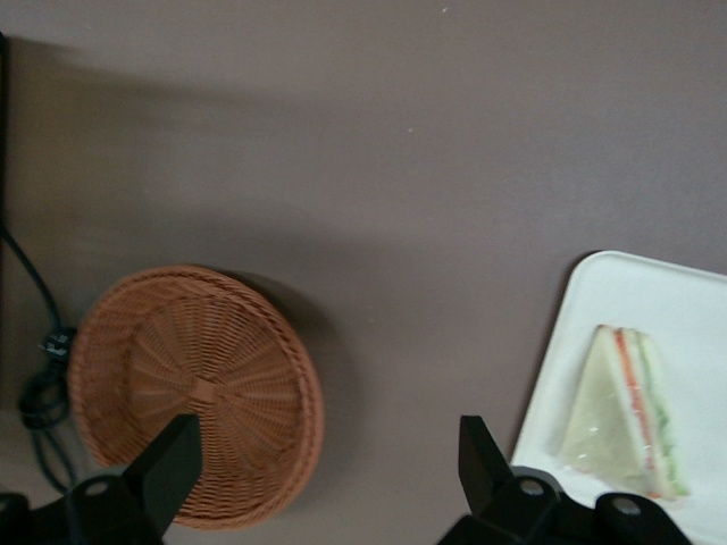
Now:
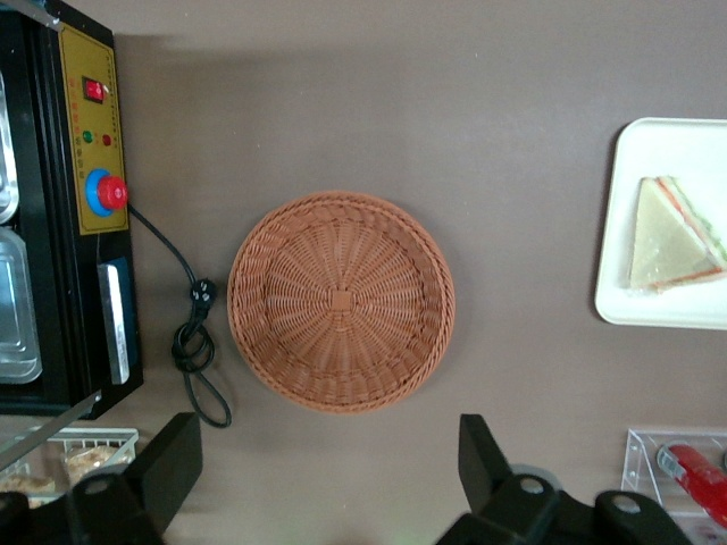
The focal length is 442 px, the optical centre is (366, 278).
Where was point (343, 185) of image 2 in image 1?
[232, 256]
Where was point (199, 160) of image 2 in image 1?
[81, 194]
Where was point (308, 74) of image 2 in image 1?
[211, 119]
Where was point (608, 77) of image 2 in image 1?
[574, 189]
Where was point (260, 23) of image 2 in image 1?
[167, 50]
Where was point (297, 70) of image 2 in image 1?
[199, 113]
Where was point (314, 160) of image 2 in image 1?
[203, 220]
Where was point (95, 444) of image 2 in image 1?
out of view
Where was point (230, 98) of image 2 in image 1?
[122, 131]
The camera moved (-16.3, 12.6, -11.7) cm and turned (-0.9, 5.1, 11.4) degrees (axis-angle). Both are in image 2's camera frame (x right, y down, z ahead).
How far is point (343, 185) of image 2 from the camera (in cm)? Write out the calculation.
Same point in image 1: (232, 256)
Lens distortion: small
Corrected for the turn = (232, 256) rotated by (0.9, -5.1, -11.4) degrees = (185, 280)
Disparity in x = 185 − 343 = -158 px
Pixels from centre = 185 − 366 = -181 px
Depth = (focal length × move right − pixels from centre × move ahead) ÷ disparity = (442 × (-16.3) − (-181) × (-11.7)) ÷ (-158) = (-7204.6 − 2117.7) ÷ (-158) = -9322.3 ÷ (-158) = 59.0 cm
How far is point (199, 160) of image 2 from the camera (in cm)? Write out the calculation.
Same point in image 1: (81, 194)
Lens distortion: small
Corrected for the turn = (81, 194) rotated by (0.9, -5.1, -11.4) degrees = (8, 247)
Disparity in x = 8 − 199 = -191 px
Pixels from centre = 8 − 366 = -358 px
Depth = (focal length × move right − pixels from centre × move ahead) ÷ disparity = (442 × (-16.3) − (-358) × (-11.7)) ÷ (-191) = (-7204.6 − 4188.6) ÷ (-191) = -11393.2 ÷ (-191) = 59.7 cm
